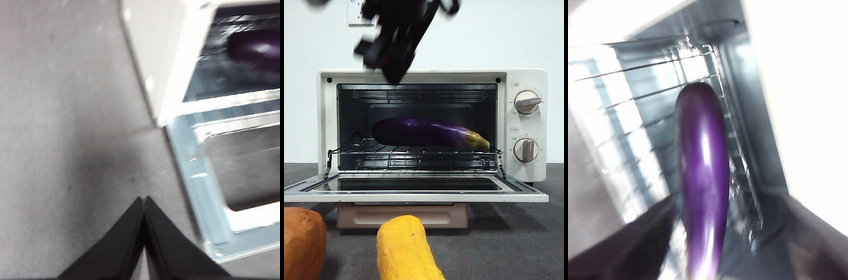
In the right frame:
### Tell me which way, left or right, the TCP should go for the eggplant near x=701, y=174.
Left for the eggplant near x=701, y=174.

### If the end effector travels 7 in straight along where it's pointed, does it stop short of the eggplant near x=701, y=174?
No.

